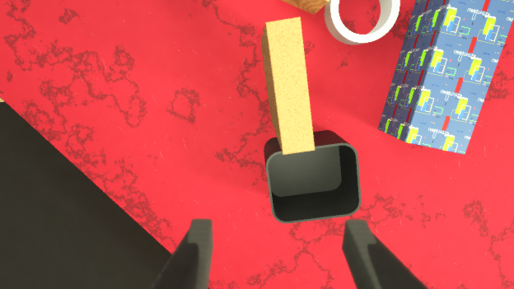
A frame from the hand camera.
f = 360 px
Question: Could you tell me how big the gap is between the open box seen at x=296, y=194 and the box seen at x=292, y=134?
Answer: ~0.028 metres

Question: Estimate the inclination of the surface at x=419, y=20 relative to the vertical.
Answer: ~0°

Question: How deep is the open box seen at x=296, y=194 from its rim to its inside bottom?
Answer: ~0.107 metres

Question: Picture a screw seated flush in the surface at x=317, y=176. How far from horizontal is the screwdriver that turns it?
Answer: ~90°

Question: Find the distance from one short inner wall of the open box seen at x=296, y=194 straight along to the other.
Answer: ~0.122 metres

